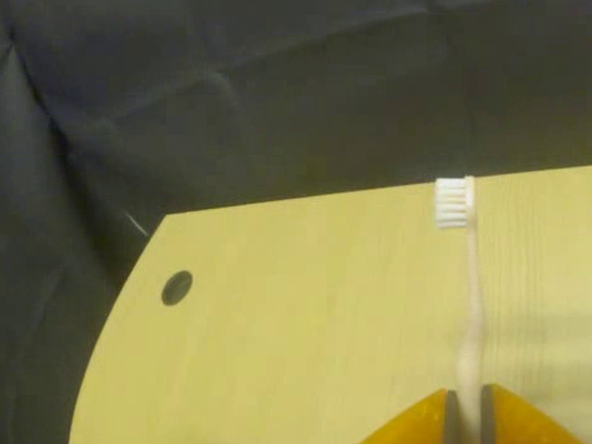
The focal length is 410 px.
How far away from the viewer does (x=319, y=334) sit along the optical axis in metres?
0.342

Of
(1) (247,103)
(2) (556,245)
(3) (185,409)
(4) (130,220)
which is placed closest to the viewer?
(2) (556,245)

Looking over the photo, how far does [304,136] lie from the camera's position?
0.508 meters

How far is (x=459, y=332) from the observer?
27.4 cm

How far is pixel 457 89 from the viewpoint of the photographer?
1.188ft

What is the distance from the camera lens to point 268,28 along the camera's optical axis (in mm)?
420

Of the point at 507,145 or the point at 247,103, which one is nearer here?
the point at 507,145

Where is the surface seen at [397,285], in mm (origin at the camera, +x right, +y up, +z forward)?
(86, -63, 338)

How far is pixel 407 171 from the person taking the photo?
465 mm

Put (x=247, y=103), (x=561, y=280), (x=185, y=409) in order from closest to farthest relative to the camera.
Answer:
(x=561, y=280), (x=185, y=409), (x=247, y=103)

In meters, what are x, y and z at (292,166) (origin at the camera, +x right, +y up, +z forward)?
(-0.007, 0.084, 0.555)

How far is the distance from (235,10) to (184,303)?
1.272ft

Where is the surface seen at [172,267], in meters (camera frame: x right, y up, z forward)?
(-0.182, -0.069, 0.554)

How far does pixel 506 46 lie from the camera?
304 mm

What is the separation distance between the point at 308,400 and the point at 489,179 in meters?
0.306

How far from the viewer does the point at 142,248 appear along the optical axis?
85.4cm

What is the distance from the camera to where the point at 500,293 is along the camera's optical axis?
28.0 centimetres

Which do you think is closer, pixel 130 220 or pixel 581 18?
pixel 581 18

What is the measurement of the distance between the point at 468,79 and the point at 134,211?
2.295 ft

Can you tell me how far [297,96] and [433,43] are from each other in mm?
184

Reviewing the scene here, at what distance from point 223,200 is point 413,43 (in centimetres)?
43.9

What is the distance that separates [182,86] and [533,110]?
0.475 meters

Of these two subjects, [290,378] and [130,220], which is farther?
[130,220]
